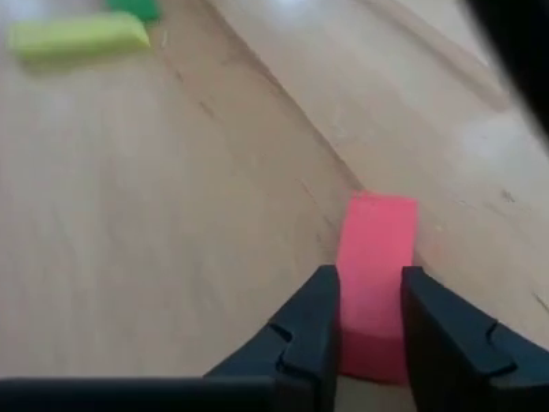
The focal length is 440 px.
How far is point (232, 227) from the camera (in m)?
0.125
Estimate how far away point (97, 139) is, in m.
0.144
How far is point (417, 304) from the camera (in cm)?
8.8
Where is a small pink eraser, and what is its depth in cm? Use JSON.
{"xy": [376, 277], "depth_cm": 10.5}
